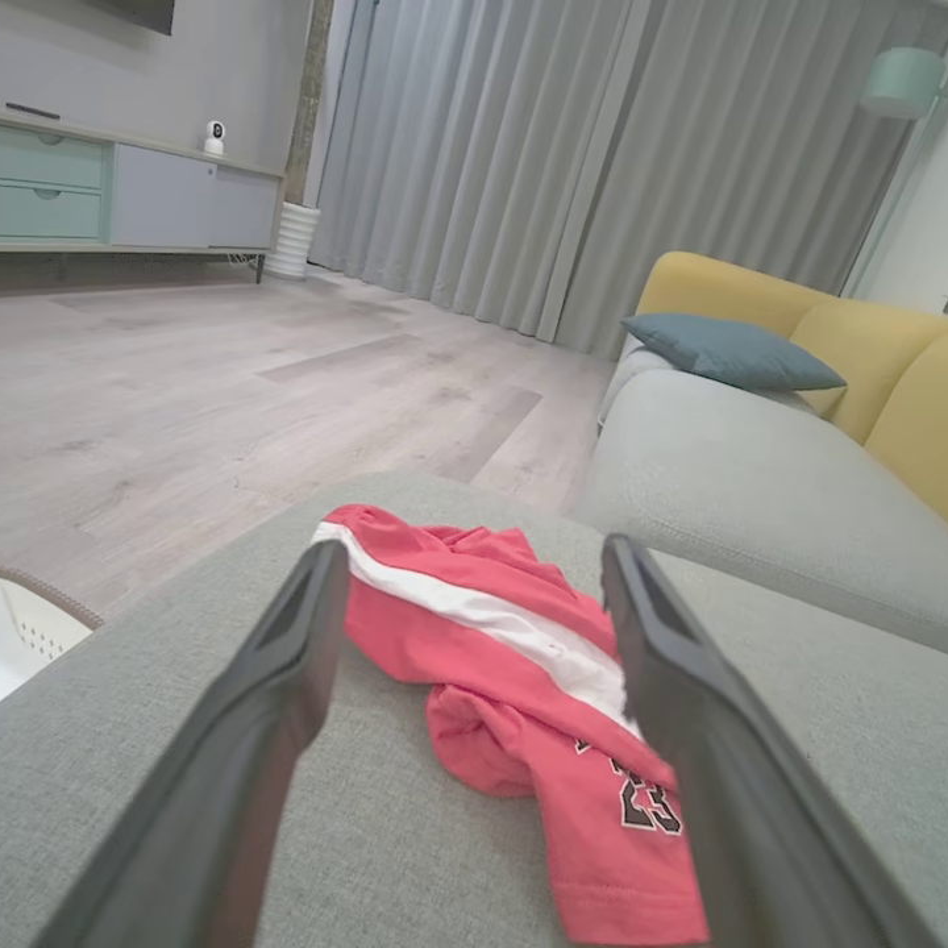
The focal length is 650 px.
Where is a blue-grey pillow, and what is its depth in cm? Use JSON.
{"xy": [724, 350], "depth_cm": 172.8}
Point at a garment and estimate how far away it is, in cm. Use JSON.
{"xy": [473, 623], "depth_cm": 30.1}
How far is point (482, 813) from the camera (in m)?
0.26
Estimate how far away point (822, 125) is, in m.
3.23
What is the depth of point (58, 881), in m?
0.21
